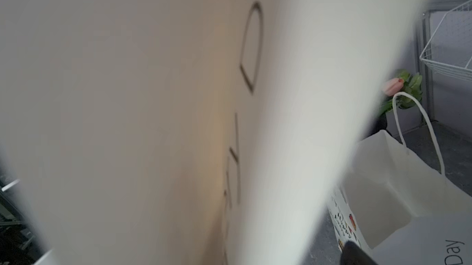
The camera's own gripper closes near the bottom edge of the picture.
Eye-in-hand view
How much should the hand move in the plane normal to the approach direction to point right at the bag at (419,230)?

Right by 22.7 cm and down by 15.1 cm.

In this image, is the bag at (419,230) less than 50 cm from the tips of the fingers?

Yes.

